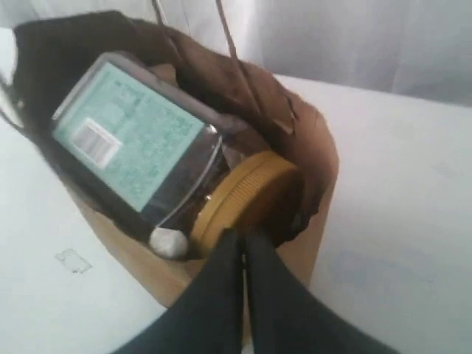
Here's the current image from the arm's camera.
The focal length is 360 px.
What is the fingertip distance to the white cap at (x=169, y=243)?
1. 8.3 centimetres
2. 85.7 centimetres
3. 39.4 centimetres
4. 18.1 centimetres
1
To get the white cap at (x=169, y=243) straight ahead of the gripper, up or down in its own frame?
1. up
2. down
2
